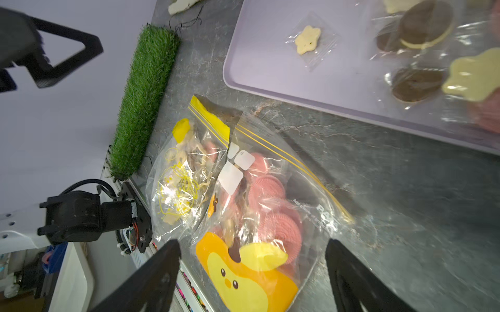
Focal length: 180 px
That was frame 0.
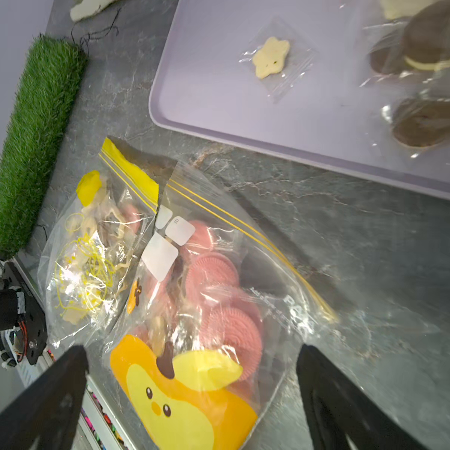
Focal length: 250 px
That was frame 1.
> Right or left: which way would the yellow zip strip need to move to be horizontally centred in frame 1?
Left
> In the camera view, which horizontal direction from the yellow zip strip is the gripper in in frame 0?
Left
